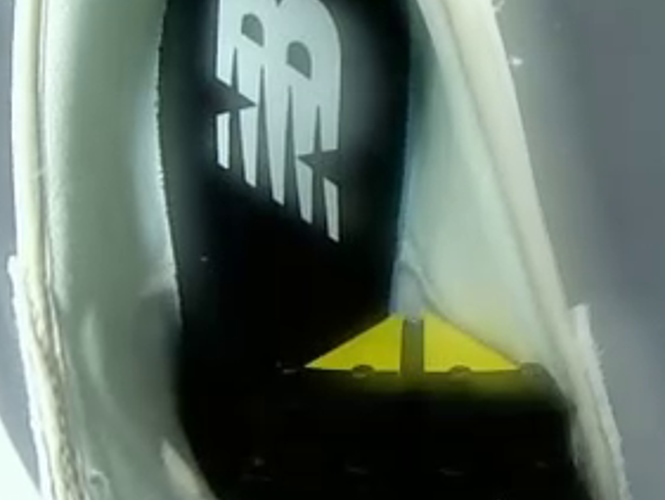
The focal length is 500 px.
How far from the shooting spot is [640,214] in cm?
13.6

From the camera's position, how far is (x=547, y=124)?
0.132 m

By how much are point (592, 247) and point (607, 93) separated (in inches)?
1.92

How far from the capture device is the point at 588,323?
15.0 centimetres

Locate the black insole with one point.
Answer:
(285, 105)

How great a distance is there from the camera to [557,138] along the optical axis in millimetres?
133

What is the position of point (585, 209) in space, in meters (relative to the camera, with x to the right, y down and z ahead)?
(0.077, -0.010, 0.139)

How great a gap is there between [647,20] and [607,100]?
0.095 feet

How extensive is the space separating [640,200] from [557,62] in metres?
0.052

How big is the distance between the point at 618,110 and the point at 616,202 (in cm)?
2.9

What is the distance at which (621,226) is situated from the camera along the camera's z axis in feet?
0.453

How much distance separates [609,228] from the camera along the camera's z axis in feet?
0.457

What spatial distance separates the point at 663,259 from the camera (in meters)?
0.139

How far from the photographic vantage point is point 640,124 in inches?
4.97

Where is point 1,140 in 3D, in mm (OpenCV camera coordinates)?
(-140, -35, 172)
